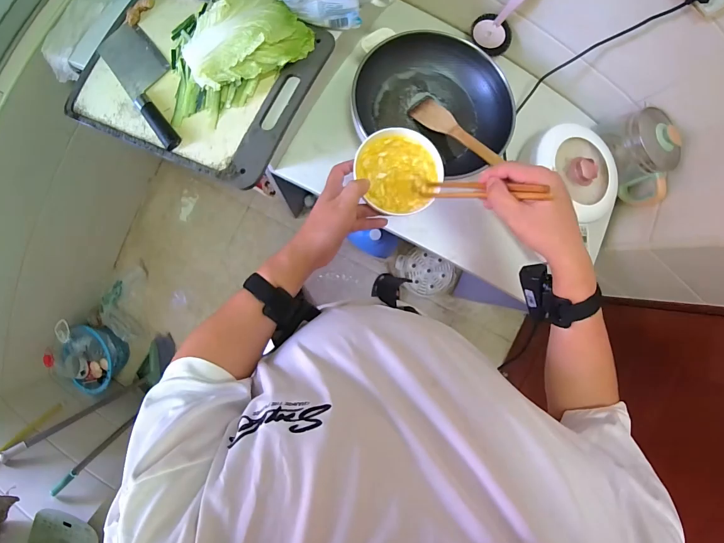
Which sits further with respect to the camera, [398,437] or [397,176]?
[397,176]

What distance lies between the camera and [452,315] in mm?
1402

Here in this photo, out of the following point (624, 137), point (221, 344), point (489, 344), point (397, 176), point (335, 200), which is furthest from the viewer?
point (489, 344)

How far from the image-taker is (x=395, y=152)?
0.502 m

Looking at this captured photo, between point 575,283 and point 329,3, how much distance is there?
49.6cm

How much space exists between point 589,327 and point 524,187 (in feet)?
0.556

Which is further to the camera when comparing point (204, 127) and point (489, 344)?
point (489, 344)

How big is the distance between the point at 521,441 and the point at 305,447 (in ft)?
0.526

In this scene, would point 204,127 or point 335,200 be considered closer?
point 335,200

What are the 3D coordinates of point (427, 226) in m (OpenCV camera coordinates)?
(0.117, -0.082, 0.682)

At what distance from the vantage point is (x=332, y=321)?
0.413 m

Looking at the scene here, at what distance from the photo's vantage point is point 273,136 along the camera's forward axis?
1.676 ft

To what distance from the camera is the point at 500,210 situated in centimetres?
37.3

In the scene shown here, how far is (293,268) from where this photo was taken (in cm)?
43.7

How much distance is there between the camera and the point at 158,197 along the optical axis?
4.225 ft

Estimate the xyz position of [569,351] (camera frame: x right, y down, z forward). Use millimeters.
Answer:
(230, 91, 380)

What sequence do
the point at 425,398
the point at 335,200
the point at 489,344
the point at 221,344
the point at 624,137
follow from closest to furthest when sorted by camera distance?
the point at 425,398 → the point at 221,344 → the point at 335,200 → the point at 624,137 → the point at 489,344

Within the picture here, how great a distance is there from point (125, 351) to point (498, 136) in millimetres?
1395

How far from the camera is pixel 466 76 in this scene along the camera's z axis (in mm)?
616

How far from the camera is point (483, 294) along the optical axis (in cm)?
135.9

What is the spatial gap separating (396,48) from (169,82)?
16.43 inches

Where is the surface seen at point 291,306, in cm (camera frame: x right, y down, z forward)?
(-8.4, 4.1, 45.7)

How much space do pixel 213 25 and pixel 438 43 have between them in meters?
0.393
